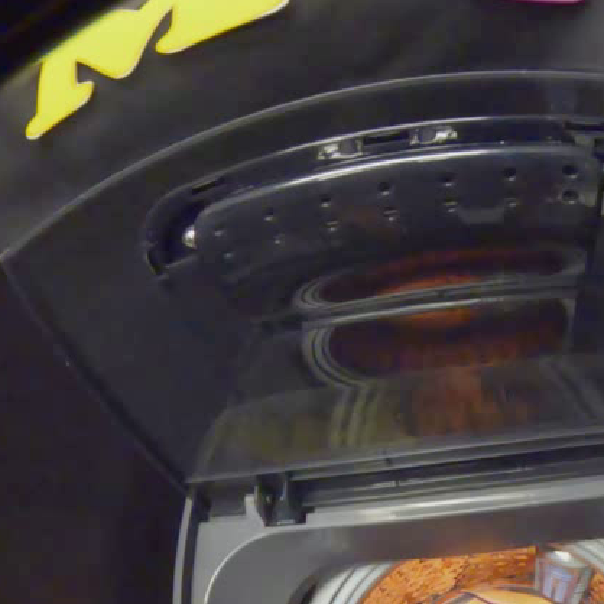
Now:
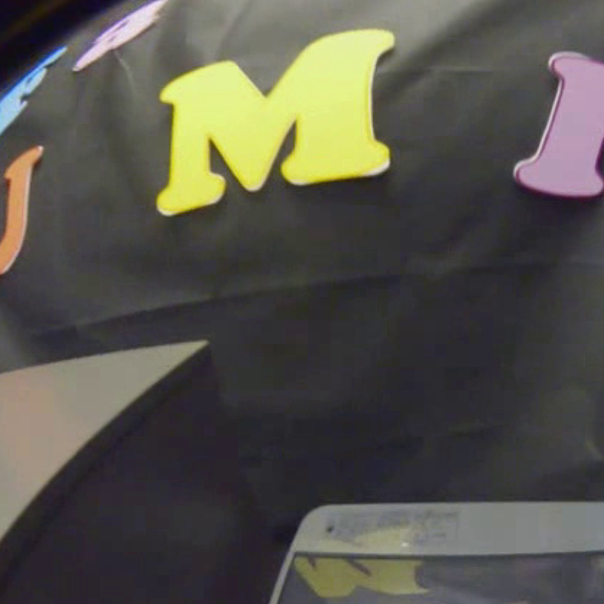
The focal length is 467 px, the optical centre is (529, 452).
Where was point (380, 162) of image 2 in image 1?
[278, 2]
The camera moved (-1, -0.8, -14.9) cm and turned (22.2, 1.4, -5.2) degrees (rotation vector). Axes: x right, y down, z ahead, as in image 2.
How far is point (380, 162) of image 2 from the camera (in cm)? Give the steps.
Match in image 1: (278, 2)
Lens distortion: too large to triangulate
Depth ~ 46.3 cm
